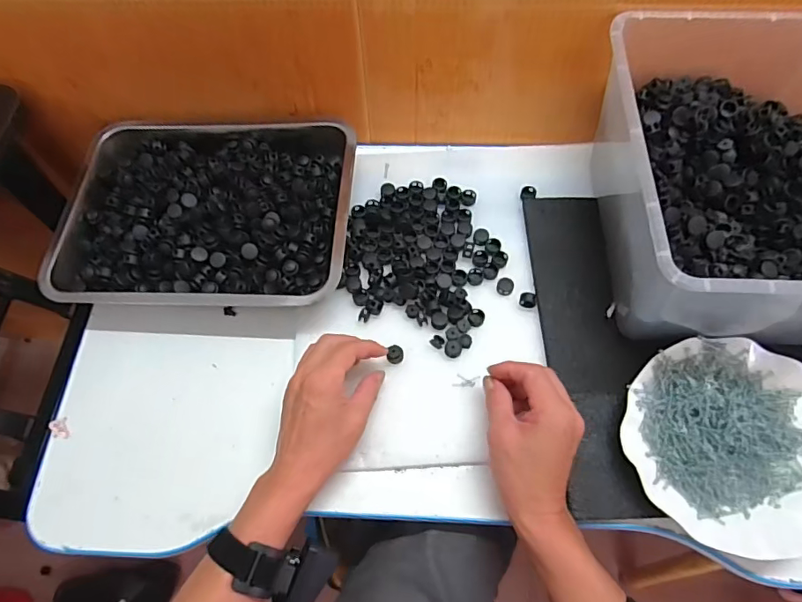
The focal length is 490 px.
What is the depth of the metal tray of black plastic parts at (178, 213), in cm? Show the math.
Endpoints: (58, 227), (347, 225)
True span ≈ 32.0 cm
Span in pixels = √((347 - 58)² + (227 - 225)²) = 289 px
Depth = focal length · true span / span in pixels = 490 · 32.0 / 289 = 54.3 cm
